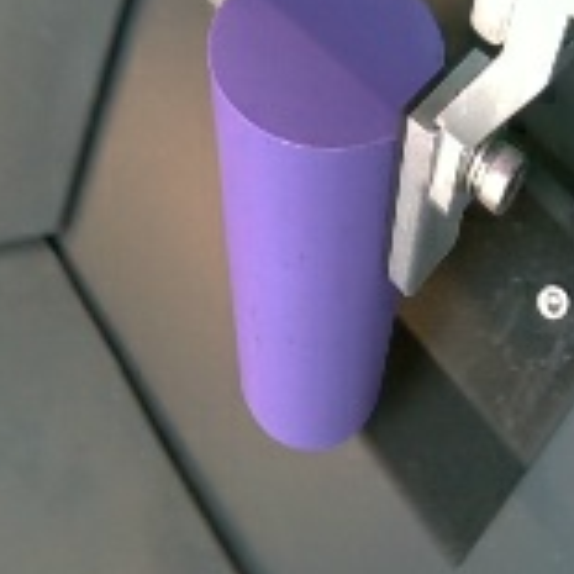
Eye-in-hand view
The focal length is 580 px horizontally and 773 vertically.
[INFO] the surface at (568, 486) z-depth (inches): 8.5
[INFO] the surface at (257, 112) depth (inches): 4.4
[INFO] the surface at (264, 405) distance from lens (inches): 7.3
